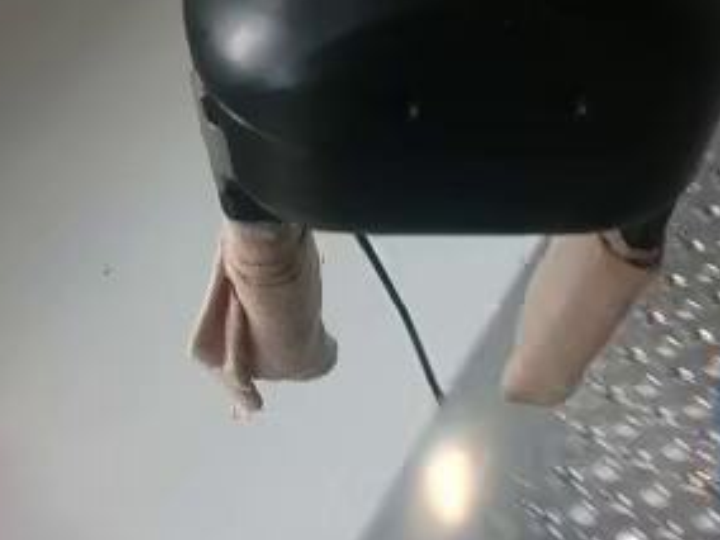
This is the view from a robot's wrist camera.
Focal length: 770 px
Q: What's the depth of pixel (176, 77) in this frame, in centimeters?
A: Looks like 159.0 cm.
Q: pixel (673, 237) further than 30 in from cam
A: no
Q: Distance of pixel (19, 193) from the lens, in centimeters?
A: Approximately 153.4 cm.
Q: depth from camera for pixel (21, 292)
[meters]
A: Maybe 1.399 m.
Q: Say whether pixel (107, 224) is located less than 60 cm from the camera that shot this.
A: no
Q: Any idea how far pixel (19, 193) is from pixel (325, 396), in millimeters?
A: roughly 804 mm
